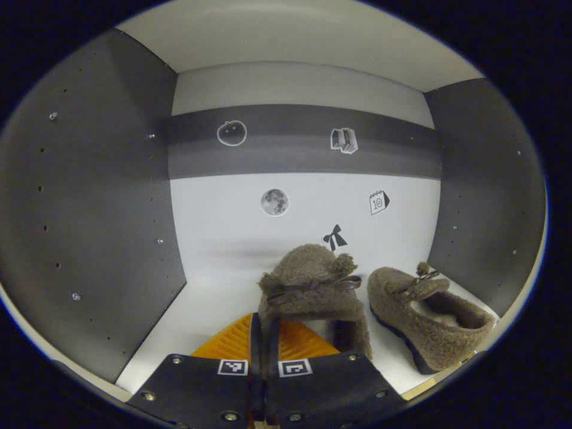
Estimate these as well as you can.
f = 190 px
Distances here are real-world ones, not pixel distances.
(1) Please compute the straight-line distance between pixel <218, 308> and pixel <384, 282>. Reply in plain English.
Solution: The straight-line distance between pixel <218, 308> and pixel <384, 282> is 23.3 cm.
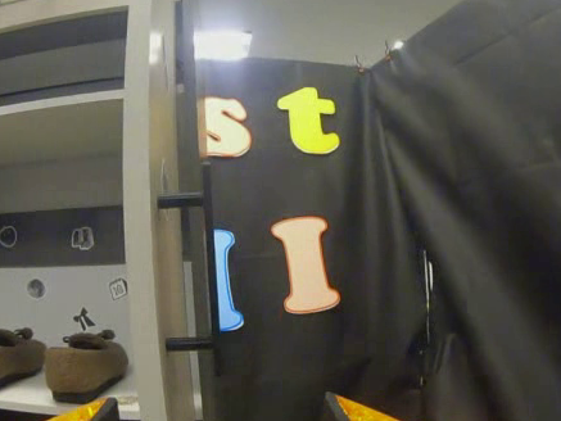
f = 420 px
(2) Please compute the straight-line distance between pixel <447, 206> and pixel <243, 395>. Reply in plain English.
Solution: The straight-line distance between pixel <447, 206> and pixel <243, 395> is 81.4 cm.
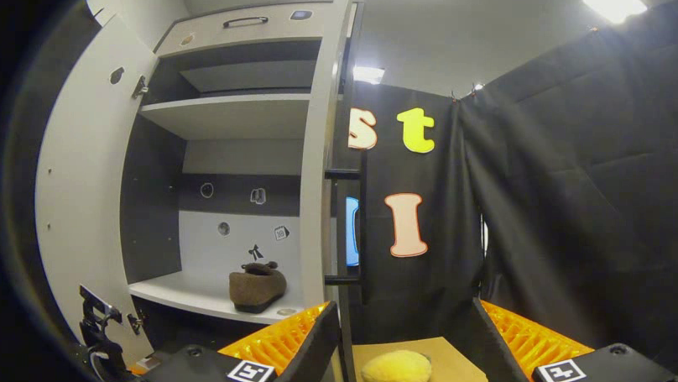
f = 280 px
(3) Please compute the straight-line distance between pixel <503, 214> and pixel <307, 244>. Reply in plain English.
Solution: The straight-line distance between pixel <503, 214> and pixel <307, 244> is 98.6 cm.
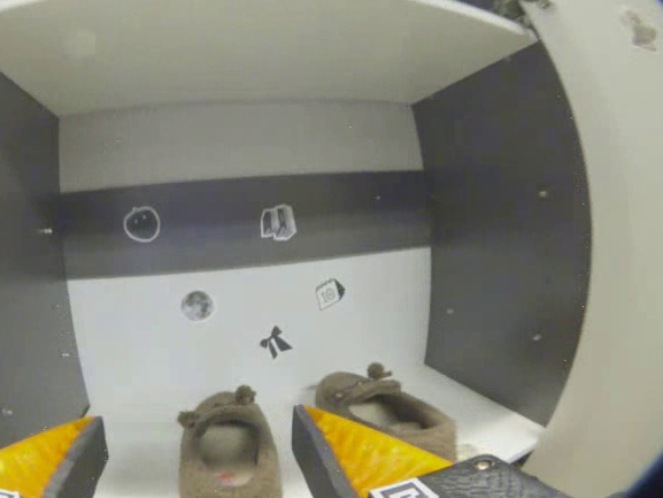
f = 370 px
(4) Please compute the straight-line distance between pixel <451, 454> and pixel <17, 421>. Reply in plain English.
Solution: The straight-line distance between pixel <451, 454> and pixel <17, 421> is 34.0 cm.
